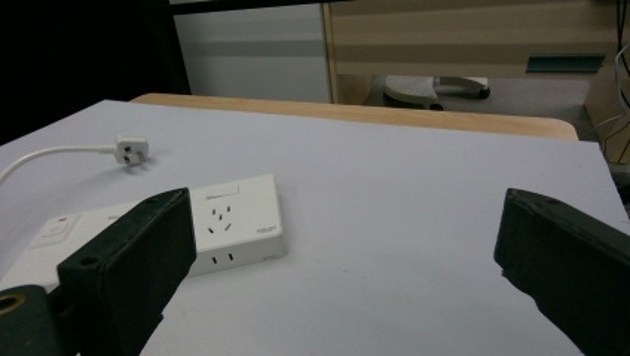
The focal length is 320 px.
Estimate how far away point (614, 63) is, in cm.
115.3
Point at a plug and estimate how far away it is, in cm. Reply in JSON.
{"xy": [132, 144], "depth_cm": 39.1}
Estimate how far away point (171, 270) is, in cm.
8.1
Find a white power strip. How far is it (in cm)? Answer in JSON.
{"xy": [236, 221], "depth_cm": 25.9}
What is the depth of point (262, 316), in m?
0.215
